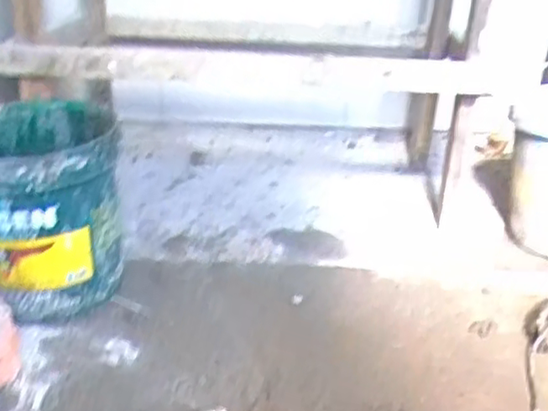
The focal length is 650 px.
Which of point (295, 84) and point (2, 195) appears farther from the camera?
point (295, 84)

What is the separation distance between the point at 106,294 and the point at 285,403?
1.271 feet

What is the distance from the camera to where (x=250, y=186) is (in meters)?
1.633

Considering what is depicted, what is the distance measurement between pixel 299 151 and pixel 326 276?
745 millimetres

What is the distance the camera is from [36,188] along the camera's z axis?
3.150 ft

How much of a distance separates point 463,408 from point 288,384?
0.882ft

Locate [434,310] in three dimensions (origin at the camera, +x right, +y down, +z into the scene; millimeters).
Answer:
(294, 193, 1205)

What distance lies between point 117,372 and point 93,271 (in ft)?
0.596

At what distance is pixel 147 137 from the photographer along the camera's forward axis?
5.964 ft

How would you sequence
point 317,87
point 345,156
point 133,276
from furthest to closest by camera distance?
point 345,156 → point 317,87 → point 133,276

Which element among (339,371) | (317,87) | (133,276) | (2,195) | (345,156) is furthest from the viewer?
(345,156)

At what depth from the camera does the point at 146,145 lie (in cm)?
184.5

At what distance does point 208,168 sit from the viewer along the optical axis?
1.698m

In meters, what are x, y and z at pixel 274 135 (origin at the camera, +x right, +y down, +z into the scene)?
(0.002, -0.202, 1.869)

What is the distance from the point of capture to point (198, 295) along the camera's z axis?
3.861 ft

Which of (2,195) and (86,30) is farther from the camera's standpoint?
(86,30)

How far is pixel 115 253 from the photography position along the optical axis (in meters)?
1.150

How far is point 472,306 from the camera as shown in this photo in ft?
4.077

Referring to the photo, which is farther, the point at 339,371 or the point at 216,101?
the point at 216,101

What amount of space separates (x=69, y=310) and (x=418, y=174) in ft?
3.322

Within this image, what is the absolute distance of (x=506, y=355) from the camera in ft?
3.777

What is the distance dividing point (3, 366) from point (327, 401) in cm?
47.1

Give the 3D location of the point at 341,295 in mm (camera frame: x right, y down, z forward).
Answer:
(131, 175, 1262)
